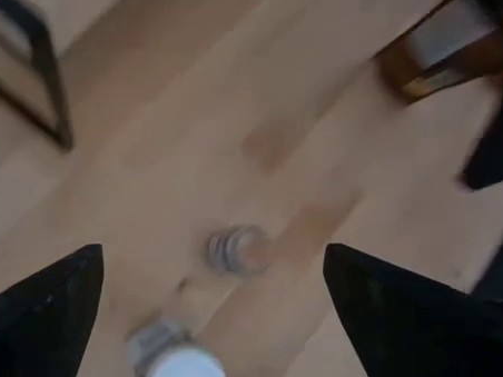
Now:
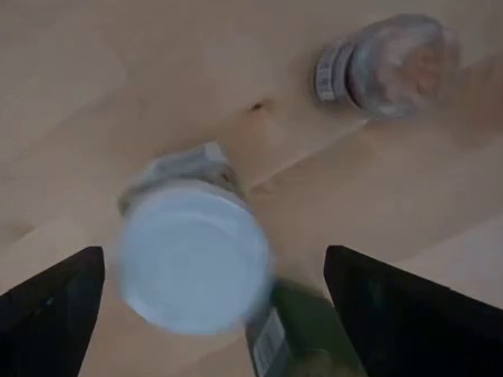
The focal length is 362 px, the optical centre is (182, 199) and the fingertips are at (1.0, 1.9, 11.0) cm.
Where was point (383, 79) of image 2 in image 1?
[241, 259]
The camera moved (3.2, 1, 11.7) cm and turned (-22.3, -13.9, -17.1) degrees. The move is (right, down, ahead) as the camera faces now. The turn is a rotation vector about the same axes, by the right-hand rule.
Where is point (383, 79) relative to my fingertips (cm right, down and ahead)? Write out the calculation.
Same point in image 1: (241, 259)
Lens distortion: small
Without the rotation = (241, 259) rotated by (22.3, 13.9, 17.1) degrees = (336, 147)
Parallax in y = 147 − 79 = 68 px
Pixels from centre = 147 − 199 = -52 px
Depth = (focal length × move down − pixels from centre × move ahead) ÷ parallax = (362 × 1 − (-52) × 11.7) ÷ 68 = (362 − (-608.4)) ÷ 68 = 970.4 ÷ 68 = 14.3 cm
Right of the camera = (x − centre x) × depth ÷ focal length = (383 − 182) × 14.3 ÷ 362 = 7.9 cm
Down from the camera = (y − centre y) × depth ÷ focal length = (79 − 199) × 14.3 ÷ 362 = -4.7 cm
Offset = (right, down, depth) − fingertips = (7.9, -4.7, 14.3) − (1.0, 1.9, 11.0) = (6.9, -6.6, 3.3) cm
Between the fingers? no
